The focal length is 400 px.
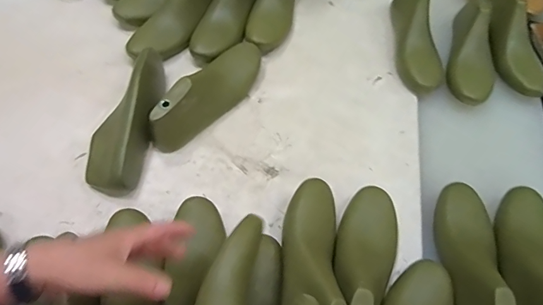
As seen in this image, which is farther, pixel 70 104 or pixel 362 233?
pixel 70 104

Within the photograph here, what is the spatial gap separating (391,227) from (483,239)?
0.114m

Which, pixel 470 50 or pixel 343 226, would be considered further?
pixel 470 50

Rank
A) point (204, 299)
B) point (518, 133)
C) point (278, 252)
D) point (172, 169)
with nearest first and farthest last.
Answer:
point (204, 299) → point (278, 252) → point (172, 169) → point (518, 133)

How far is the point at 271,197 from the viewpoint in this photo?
2.024 feet

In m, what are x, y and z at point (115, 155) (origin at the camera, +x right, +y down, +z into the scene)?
(-0.231, 0.004, 0.586)

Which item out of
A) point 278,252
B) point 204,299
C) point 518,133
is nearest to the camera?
point 204,299

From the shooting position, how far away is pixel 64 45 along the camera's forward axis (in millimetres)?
740

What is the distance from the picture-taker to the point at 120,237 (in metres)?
0.357

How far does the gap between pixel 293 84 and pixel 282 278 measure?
1.175 feet

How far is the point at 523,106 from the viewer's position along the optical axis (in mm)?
746

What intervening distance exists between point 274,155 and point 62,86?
398 mm

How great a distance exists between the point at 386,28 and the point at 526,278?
0.512 metres

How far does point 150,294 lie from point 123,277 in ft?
0.090

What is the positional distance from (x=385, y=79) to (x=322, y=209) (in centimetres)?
32.2

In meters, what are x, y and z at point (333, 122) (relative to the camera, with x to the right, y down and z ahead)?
(0.106, -0.053, 0.697)

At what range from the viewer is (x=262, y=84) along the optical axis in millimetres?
724

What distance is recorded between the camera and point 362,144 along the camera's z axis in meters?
0.677

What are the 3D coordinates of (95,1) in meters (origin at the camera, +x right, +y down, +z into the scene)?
(-0.358, -0.307, 0.795)

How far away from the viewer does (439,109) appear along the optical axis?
722 mm

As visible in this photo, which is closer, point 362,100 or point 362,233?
point 362,233

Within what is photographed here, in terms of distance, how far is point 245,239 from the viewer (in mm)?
434

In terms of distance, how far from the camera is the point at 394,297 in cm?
52.2
